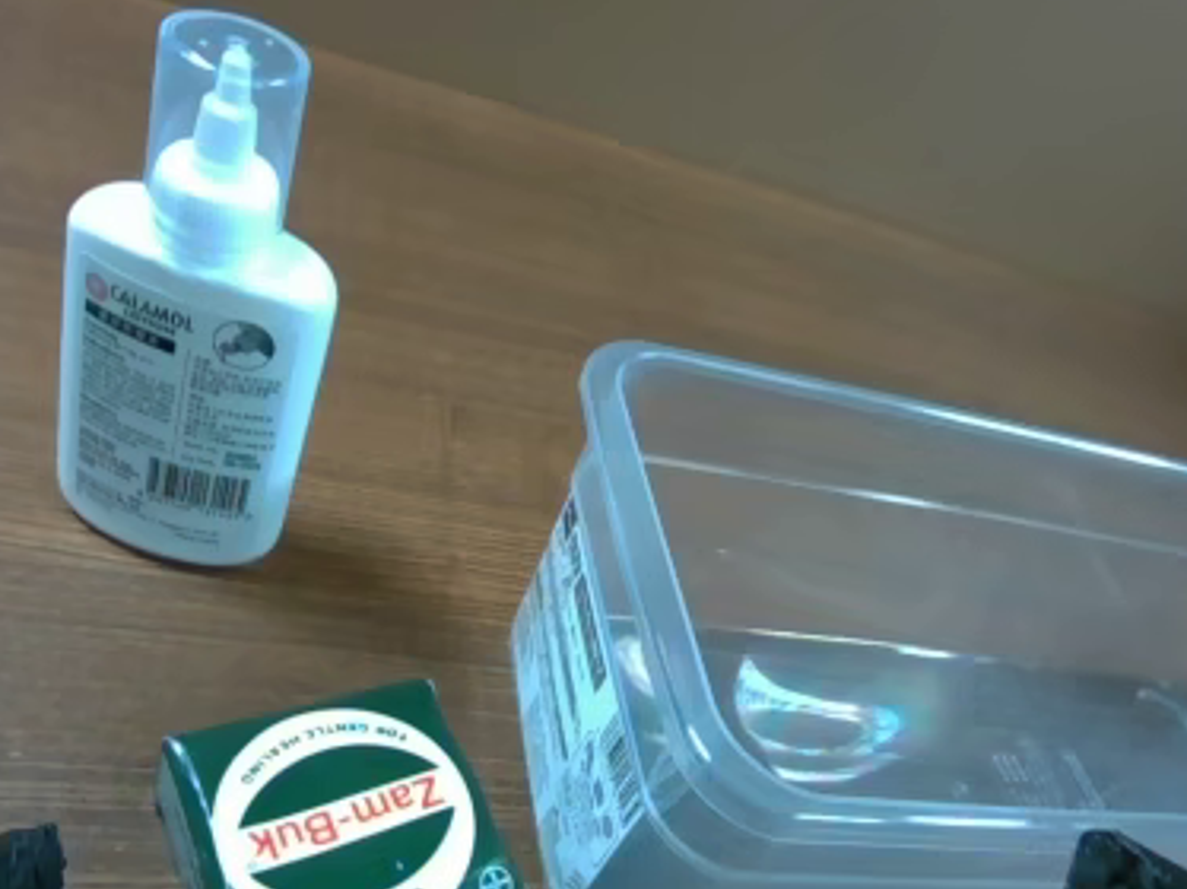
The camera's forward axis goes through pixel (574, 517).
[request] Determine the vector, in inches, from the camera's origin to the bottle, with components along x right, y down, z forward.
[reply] (-3.2, -1.9, 8.9)
